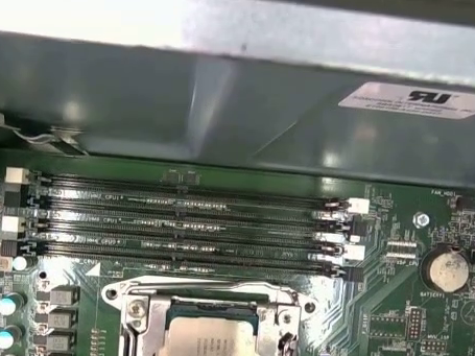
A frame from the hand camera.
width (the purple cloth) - no purple cloth in view
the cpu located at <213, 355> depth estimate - 19.1 cm
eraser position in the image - not in frame
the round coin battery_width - 2.4 cm
